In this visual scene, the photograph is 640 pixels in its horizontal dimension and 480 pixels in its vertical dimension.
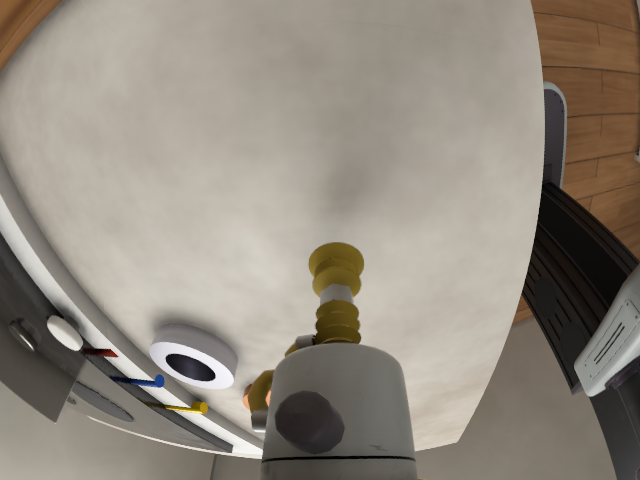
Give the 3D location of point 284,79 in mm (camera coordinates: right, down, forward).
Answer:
(-15, -67, 103)

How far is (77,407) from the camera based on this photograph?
43.7 cm

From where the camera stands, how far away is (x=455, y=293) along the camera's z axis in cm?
17.2

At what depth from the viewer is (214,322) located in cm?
19.7

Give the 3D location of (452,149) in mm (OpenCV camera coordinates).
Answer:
(63, -43, 118)

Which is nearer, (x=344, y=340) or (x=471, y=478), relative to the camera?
(x=344, y=340)

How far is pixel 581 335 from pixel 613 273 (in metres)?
0.19

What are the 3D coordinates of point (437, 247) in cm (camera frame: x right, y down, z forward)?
(6.7, 0.4, 15.0)

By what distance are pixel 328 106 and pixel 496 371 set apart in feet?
6.57

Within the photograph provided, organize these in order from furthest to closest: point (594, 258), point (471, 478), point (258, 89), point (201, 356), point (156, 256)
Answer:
point (471, 478)
point (594, 258)
point (201, 356)
point (156, 256)
point (258, 89)

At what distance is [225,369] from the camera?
20.2 cm

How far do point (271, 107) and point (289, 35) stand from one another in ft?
0.11

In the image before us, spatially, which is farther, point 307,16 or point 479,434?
point 479,434

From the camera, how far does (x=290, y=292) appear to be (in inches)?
6.84

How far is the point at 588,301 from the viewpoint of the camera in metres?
0.40

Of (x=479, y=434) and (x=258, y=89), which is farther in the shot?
(x=479, y=434)

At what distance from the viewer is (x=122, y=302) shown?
0.636 feet

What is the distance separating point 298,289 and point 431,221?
0.292 ft

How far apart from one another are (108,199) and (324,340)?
6.02 inches

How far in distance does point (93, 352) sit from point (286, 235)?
0.27 m

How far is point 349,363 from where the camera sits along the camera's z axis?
63mm

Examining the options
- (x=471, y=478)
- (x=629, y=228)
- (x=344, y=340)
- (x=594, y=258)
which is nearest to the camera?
(x=344, y=340)

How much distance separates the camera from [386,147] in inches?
4.70
